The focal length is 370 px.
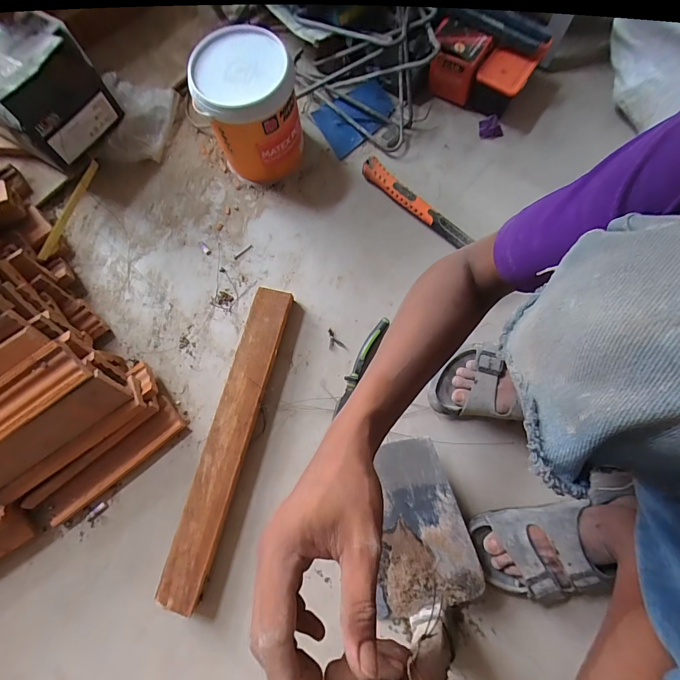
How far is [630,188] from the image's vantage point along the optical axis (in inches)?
9.08

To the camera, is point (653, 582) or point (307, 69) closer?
point (653, 582)

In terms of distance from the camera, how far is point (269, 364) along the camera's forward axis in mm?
570

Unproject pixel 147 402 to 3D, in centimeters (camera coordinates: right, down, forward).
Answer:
(-29.2, 9.4, 55.5)

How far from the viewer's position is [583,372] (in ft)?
0.50

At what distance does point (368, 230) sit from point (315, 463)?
49.2 centimetres

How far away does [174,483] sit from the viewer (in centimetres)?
56.6

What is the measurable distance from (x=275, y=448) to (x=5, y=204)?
589 mm

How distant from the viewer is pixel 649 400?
0.437ft

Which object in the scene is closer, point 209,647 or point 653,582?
point 653,582

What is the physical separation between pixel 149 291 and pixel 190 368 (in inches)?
6.30

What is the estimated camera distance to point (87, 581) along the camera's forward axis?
543 millimetres

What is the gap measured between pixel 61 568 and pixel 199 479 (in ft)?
0.84

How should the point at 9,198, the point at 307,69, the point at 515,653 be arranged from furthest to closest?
1. the point at 307,69
2. the point at 9,198
3. the point at 515,653

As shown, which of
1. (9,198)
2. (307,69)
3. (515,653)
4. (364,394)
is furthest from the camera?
(307,69)

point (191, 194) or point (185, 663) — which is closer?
point (185, 663)

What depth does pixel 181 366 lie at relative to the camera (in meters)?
0.61

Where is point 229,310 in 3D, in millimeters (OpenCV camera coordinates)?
(-190, -50, 631)

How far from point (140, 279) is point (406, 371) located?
0.55 metres

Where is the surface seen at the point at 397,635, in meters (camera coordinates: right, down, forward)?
(0.080, 0.410, 0.508)

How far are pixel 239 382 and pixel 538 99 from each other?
28.30 inches

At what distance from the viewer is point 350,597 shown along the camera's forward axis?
0.682 feet

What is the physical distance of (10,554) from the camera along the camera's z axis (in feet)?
1.76
